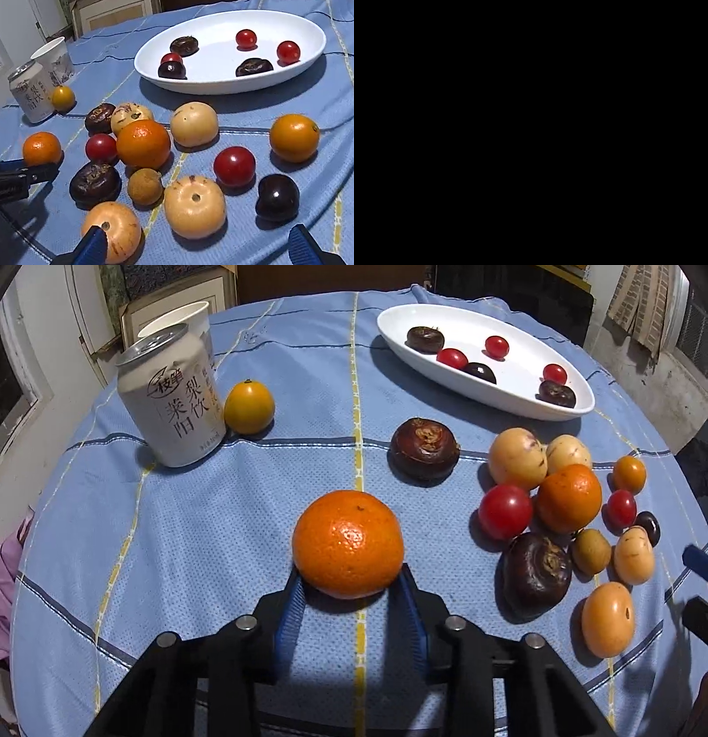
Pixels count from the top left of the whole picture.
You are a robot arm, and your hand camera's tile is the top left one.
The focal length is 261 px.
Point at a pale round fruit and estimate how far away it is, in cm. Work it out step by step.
Pixel: (195, 206)
Edges: (189, 176), (200, 238)
Size in pixels = √((200 − 189)² + (238 − 176)²) = 63 px
Physical size ≈ 4.0 cm
Distance = focal length × physical size ÷ size in pixels = 261 × 4.0 ÷ 63 = 16.6 cm
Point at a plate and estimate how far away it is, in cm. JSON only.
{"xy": [282, 78], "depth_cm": 24.0}
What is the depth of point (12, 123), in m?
0.38
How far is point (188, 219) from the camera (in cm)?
15.4
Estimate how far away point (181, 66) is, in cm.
29.2
